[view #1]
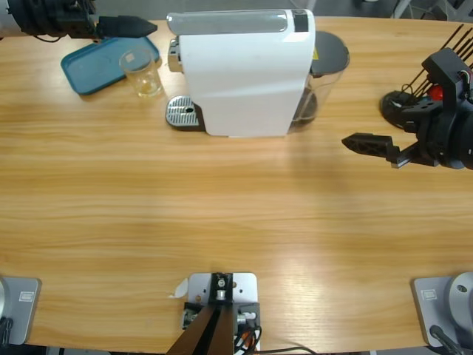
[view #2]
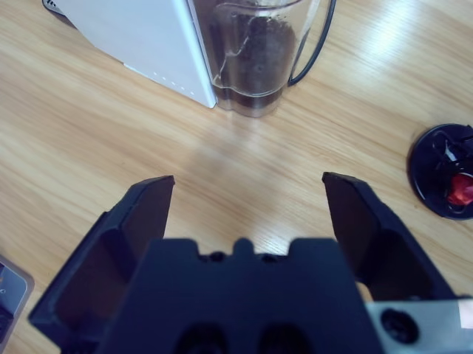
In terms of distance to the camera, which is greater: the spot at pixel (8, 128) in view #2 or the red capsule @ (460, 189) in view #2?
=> The spot at pixel (8, 128) in view #2.
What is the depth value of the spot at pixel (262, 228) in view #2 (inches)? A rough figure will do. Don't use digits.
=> Ten inches.
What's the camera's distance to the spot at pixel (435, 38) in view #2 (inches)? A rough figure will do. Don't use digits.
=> Ten inches.
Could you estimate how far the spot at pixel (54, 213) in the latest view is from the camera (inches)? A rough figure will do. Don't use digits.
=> Ten inches.
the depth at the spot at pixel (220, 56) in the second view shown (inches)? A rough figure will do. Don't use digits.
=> Seven inches.
